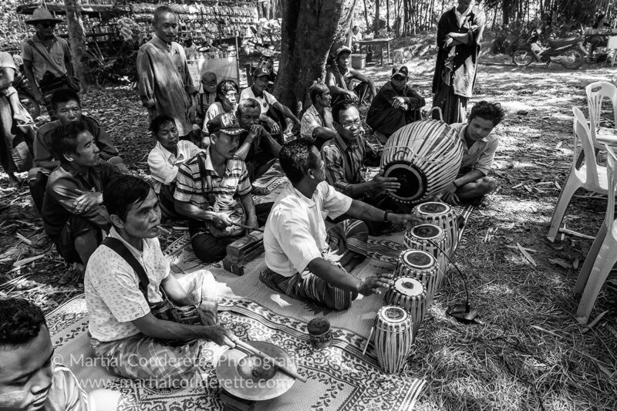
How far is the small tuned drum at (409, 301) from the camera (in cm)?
266.0
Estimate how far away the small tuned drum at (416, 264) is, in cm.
288.1
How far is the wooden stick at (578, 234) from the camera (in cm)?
402.5
